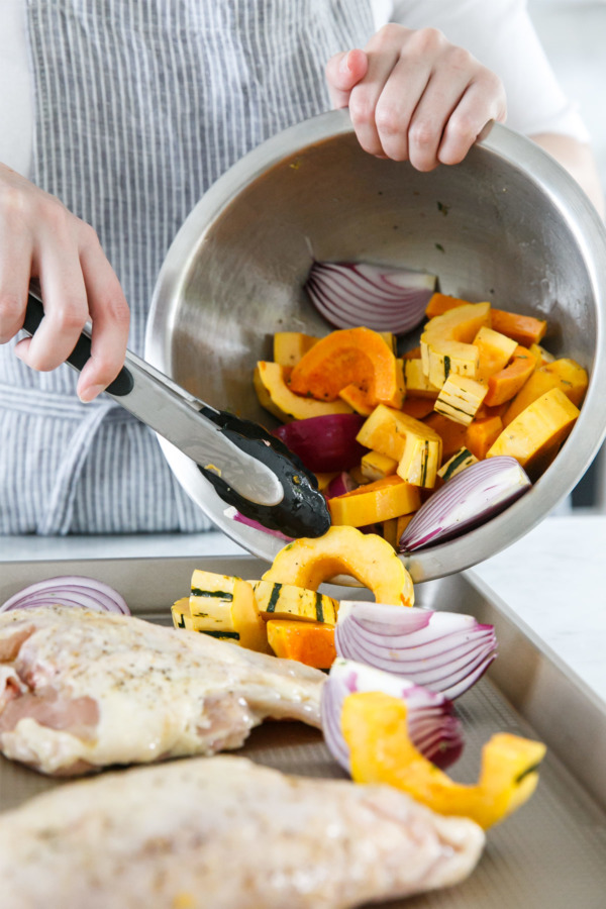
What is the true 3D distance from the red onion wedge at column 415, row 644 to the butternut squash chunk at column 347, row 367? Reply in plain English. The distance is about 22.9 centimeters.
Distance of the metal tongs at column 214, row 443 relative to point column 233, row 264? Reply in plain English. Roughly 17.2 centimeters in a straight line.
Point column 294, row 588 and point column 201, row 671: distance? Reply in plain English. It comes to 8.4 centimeters.
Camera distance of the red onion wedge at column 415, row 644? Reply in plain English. The camera is 64.0 centimeters from the red onion wedge at column 415, row 644.
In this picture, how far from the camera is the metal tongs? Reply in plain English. The depth is 68.3 centimeters.
